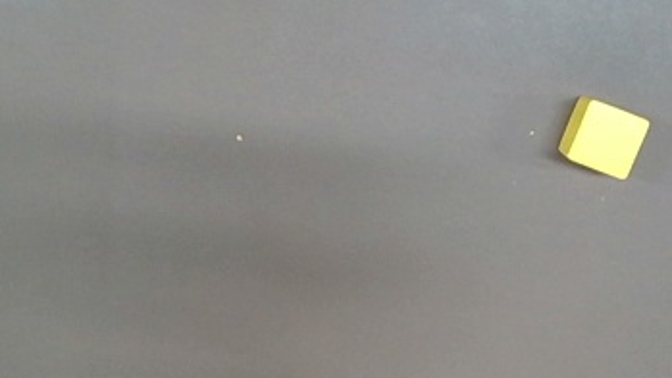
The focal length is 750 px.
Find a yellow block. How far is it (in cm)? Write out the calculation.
Location: (601, 139)
Edges: (569, 124), (639, 152)
Size in pixels = sqrt((639 - 569)**2 + (152 - 124)**2) = 75 px
Physical size ~ 5.7 cm
Distance = focal length * physical size / size in pixels = 750 * 5.7 / 75 = 57.0 cm
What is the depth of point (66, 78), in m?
0.640
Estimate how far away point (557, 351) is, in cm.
65.7
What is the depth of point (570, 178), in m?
0.629
